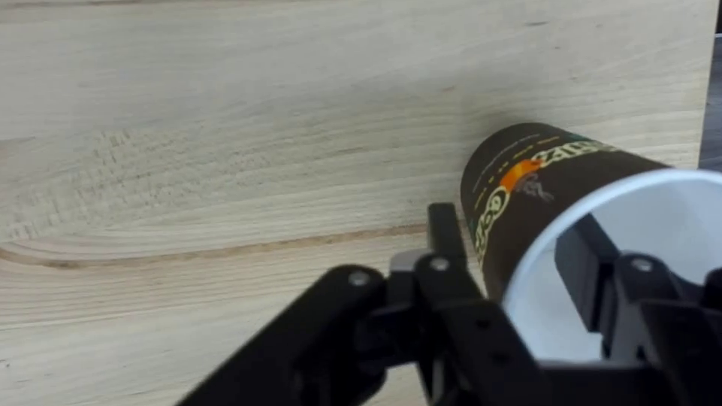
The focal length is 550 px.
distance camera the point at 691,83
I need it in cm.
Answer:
The point at 691,83 sits about 23.5 centimeters away.
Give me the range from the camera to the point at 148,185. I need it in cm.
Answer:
Roughly 23.6 centimeters.
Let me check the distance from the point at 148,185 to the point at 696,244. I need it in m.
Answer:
0.211 meters or so.
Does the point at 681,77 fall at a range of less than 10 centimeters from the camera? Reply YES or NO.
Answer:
NO
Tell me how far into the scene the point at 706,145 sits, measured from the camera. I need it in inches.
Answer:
Somewhere near 47.4 inches.
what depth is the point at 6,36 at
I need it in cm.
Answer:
It's about 21.1 centimeters away.
